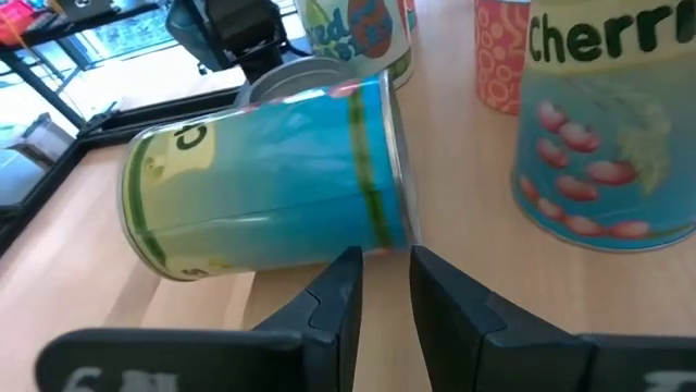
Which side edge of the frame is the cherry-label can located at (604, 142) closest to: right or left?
right

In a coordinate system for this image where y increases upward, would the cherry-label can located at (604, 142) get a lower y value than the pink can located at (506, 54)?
yes

